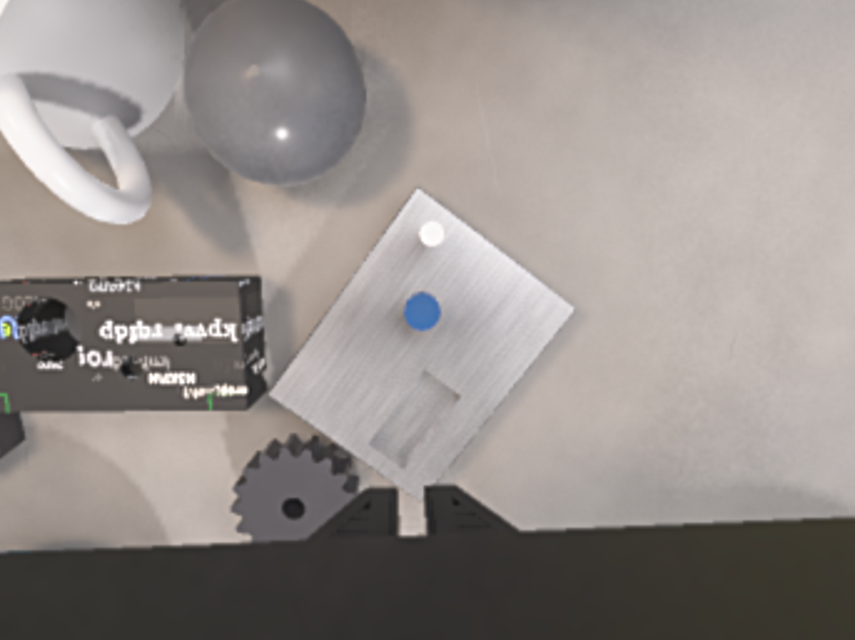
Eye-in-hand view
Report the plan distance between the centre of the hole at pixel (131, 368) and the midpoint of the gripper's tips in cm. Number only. 10
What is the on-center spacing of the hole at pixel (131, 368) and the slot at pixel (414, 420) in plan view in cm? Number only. 10
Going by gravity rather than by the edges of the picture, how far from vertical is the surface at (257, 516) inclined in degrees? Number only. 90
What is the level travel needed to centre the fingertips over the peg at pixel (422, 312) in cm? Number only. 2
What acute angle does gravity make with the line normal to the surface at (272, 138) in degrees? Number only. 38
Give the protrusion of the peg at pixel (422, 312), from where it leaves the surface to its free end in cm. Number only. 1
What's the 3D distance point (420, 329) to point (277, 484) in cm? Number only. 8
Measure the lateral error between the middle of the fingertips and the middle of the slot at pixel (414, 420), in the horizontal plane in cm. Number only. 2
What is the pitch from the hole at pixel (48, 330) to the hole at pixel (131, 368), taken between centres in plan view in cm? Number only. 3
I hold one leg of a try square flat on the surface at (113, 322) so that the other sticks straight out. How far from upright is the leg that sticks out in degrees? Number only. 0
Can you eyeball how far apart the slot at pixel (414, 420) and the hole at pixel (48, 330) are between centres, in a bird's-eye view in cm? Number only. 13
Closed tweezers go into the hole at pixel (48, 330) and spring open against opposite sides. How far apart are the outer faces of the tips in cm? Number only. 2
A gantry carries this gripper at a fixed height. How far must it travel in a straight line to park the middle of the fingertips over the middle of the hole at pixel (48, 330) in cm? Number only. 13
